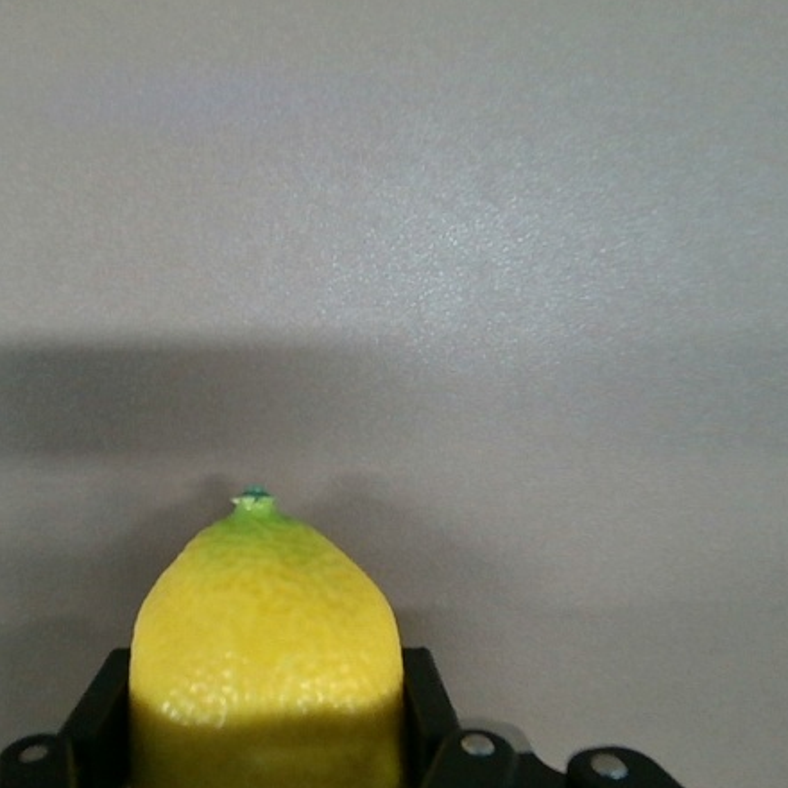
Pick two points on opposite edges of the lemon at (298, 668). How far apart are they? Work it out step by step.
Actual size ≈ 5.1 cm
Endpoints: (131, 668), (402, 668)
Size in the image = 402 - 131 = 271 px
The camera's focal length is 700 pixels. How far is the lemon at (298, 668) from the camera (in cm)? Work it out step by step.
Depth = focal length * actual size / size in the image = 700 * 5.1 / 271 = 13.2 cm
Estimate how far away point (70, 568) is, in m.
0.174
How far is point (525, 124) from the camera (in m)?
0.163
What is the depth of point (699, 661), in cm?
18.1
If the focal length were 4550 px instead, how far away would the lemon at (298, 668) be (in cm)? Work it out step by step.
Depth = focal length * actual size / size in the image = 4550 * 5.1 / 271 = 85.6 cm
